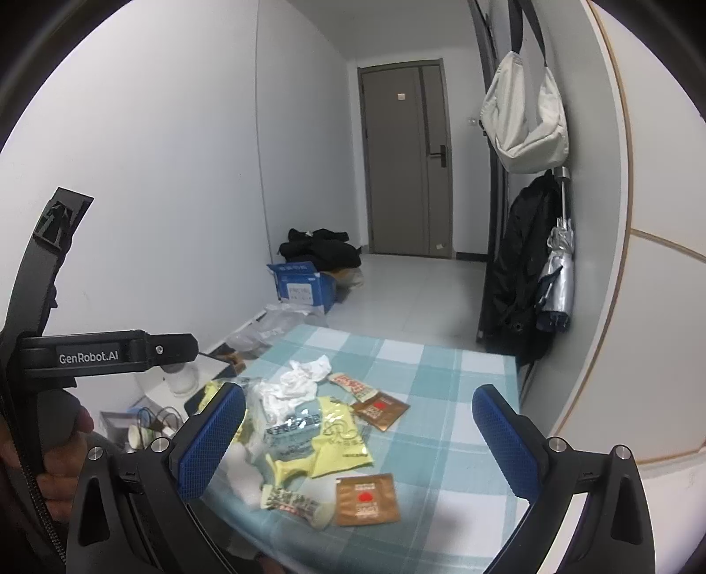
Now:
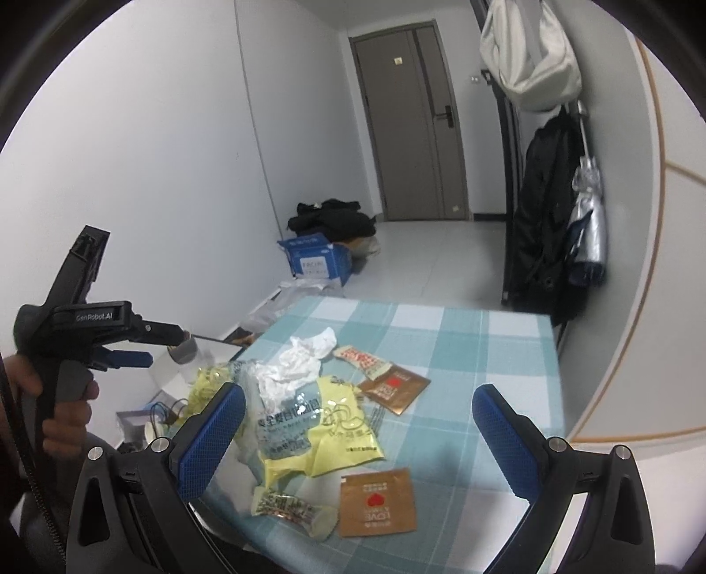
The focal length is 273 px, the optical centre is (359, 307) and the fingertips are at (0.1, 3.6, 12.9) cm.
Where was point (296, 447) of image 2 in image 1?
[302, 451]
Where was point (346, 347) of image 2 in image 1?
[339, 373]
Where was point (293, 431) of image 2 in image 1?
[298, 439]
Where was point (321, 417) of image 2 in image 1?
[322, 429]
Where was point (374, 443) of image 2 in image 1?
[366, 450]
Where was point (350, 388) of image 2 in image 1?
[346, 407]
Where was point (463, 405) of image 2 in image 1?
[437, 426]
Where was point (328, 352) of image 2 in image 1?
[323, 376]
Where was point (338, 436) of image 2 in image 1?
[337, 444]
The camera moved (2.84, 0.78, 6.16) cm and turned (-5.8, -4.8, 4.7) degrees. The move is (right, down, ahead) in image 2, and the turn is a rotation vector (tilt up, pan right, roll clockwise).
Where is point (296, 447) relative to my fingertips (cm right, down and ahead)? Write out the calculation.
Match in image 1: (302, 451)
Lens distortion: significant, but it mostly cancels in the depth
Without the rotation = (302, 451) rotated by (5.8, 4.8, -4.7) degrees = (338, 419)
Disparity in x = 338 - 296 = 42 px
Pixels from centre = 338 - 359 = -21 px
Depth = (focal length * move right - pixels from centre * move ahead) / disparity = (273 * 2.84 - (-21) * 6.16) / 42 = (775.32 - (-129.36)) / 42 = 904.68 / 42 = 21.5 cm
Right of the camera: about -5.6 cm
Down from the camera: about 12.4 cm
From the fingertips = (right, down, depth) - fingertips = (-5.6, 12.4, 21.5) - (0.1, 3.6, 12.9) = (-5.7, 8.8, 8.6) cm
Between the fingers? no
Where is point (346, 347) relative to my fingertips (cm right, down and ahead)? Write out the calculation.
Match in image 1: (339, 373)
Lens distortion: small
Without the rotation = (339, 373) rotated by (5.8, 4.8, -4.7) degrees = (366, 345)
Disparity in x = 366 - 346 = 20 px
Pixels from centre = 366 - 359 = 7 px
Depth = (focal length * move right - pixels from centre * move ahead) / disparity = (273 * 2.84 - 7 * 6.16) / 20 = (775.32 - 43.12) / 20 = 732.2 / 20 = 36.6 cm
Right of the camera = (x - centre x) * depth / focal length = (346 - 359) * 36.6 / 273 = -1.7 cm
Down from the camera = (y - centre y) * depth / focal length = (347 - 307) * 36.6 / 273 = 5.4 cm
From the fingertips = (right, down, depth) - fingertips = (-1.7, 5.4, 36.6) - (0.1, 3.6, 12.9) = (-1.8, 1.8, 23.7) cm
Between the fingers? no
